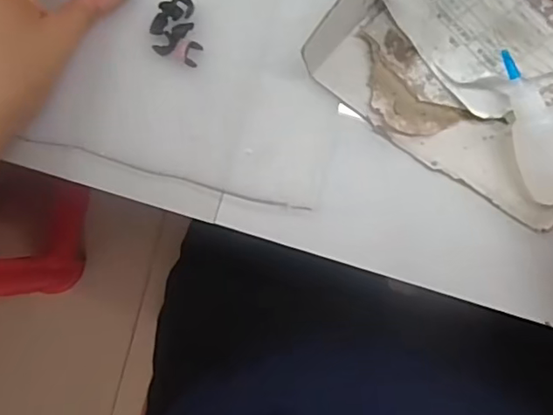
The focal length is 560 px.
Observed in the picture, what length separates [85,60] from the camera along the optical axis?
1.117ft

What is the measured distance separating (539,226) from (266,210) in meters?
0.160

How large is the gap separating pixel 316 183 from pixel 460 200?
0.086 metres

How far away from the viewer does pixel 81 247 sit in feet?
3.690

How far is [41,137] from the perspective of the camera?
341mm

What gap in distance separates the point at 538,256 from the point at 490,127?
0.079 meters

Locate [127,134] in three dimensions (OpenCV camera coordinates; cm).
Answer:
(-9.5, -4.8, 34.7)

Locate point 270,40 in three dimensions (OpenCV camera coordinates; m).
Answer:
(-0.004, -0.106, 0.346)

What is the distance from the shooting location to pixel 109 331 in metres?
1.210

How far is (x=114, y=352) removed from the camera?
121.2cm

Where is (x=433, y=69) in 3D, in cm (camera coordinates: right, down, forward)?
(9.4, -8.5, 34.0)

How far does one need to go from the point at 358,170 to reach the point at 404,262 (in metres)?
0.061

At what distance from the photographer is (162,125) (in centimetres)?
34.8

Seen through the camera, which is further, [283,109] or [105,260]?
[105,260]

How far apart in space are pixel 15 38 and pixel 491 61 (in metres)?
0.277

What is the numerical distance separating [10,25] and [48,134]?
73 mm

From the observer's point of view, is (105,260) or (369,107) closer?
(369,107)

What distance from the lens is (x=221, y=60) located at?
344 millimetres

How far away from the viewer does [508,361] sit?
1.586ft

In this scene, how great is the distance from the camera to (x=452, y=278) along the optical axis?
1.142 feet
